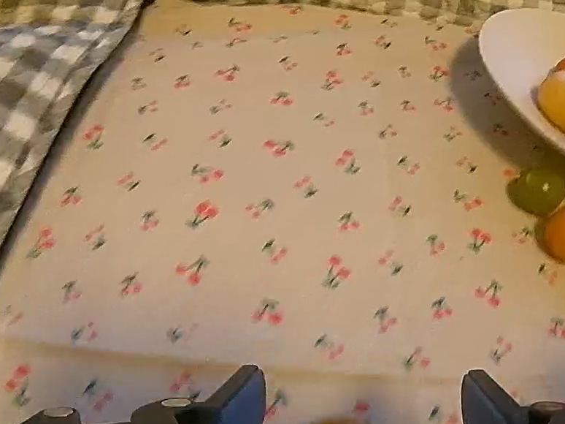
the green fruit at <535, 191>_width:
3 cm
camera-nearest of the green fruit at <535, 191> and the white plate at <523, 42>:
the green fruit
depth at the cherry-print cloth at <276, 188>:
30 cm
